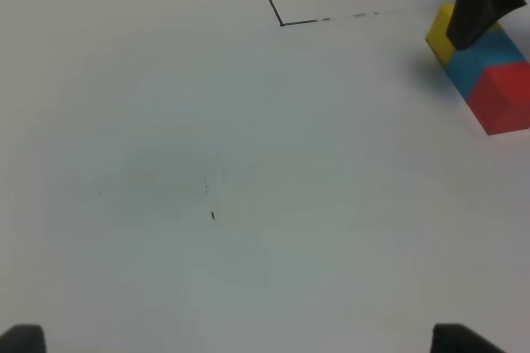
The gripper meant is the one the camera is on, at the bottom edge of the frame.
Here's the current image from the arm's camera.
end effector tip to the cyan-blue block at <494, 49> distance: 43 cm
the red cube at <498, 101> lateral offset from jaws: right 21 cm
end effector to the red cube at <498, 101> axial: 34 cm
